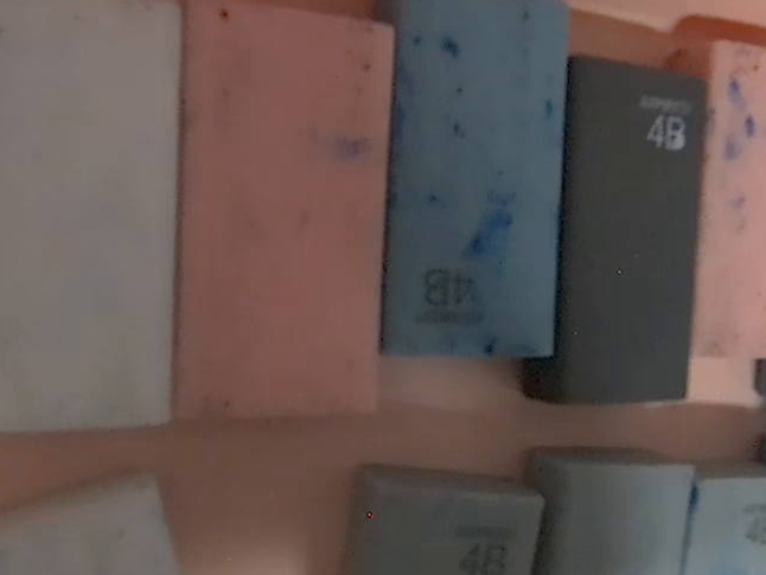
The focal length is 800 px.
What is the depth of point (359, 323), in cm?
10.2
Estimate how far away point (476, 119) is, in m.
0.104
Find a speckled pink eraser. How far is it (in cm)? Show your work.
Pixel: (283, 144)
Endpoints: (180, 207), (383, 214)
Size in pixels = √((383 - 180)² + (214 - 207)²) = 203 px
Actual size ≈ 2.5 cm
Distance = focal length · actual size / size in pixels = 800 · 2.5 / 203 = 9.9 cm
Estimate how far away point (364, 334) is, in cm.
10.3
